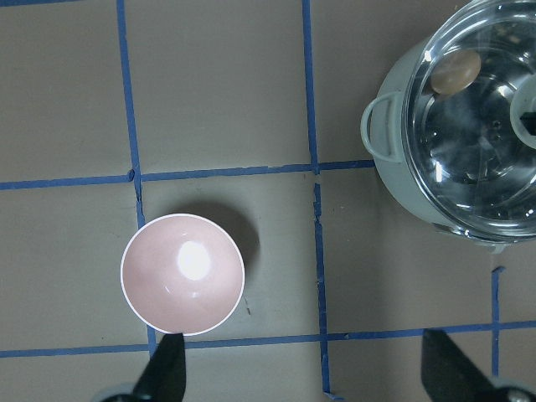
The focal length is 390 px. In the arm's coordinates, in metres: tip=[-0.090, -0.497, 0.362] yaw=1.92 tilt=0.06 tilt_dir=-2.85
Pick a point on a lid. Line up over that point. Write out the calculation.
Lid: at (470, 116)
Spot straight below the gripper: (280, 230)
Error right in the picture ≈ 0.230 m
Error up in the picture ≈ 0.142 m
Picture right, in the arm's axes = (cos(yaw), sin(yaw)) = (cos(1.92), sin(1.92)) = (-0.342, 0.940)
Picture up, in the arm's axes = (-sin(yaw), cos(yaw)) = (-0.940, -0.342)
Move = error right × picture right + error up × picture up = 0.230 × (-0.342, 0.940) + 0.142 × (-0.940, -0.342) = (-0.212, 0.168) m
Goal = tip + move = (-0.090, -0.497) + (-0.212, 0.168) = (-0.302, -0.329) m
Distance to move = √((-0.212)² + 0.168²) = 0.270 m
Lined up before moving (within 0.02 m)? 0.270 ≥ 0.02, so no
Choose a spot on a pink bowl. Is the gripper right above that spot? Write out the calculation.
Pink bowl: at (181, 264)
Spot straight below the gripper: (280, 230)
Error right in the picture ≈ -0.136 m
Error up in the picture ≈ -0.043 m
Picture right, in the arm's axes = (cos(yaw), sin(yaw)) = (cos(1.92), sin(1.92)) = (-0.342, 0.940)
Picture up, in the arm's axes = (-sin(yaw), cos(yaw)) = (-0.940, -0.342)
Move = error right × picture right + error up × picture up = -0.136 × (-0.342, 0.940) + (-0.043) × (-0.940, -0.342) = (0.087, -0.113) m
Goal = tip + move = (-0.090, -0.497) + (0.087, -0.113) = (-0.003, -0.610) m
Distance to move = √(0.087² + (-0.113)²) = 0.143 m
Lined up (within 0.02 m)? 0.143 ≥ 0.02, so no
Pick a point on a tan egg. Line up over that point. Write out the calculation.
Tan egg: at (456, 70)
Spot straight below the gripper: (280, 230)
Error right in the picture ≈ 0.197 m
Error up in the picture ≈ 0.187 m
Picture right, in the arm's axes = (cos(yaw), sin(yaw)) = (cos(1.92), sin(1.92)) = (-0.342, 0.940)
Picture up, in the arm's axes = (-sin(yaw), cos(yaw)) = (-0.940, -0.342)
Move = error right × picture right + error up × picture up = 0.197 × (-0.342, 0.940) + 0.187 × (-0.940, -0.342) = (-0.243, 0.121) m
Goal = tip + move = (-0.090, -0.497) + (-0.243, 0.121) = (-0.333, -0.376) m
Distance to move = √((-0.243)² + 0.121²) = 0.271 m
Lined up before moving (within 0.02 m)? 0.271 ≥ 0.02, so no
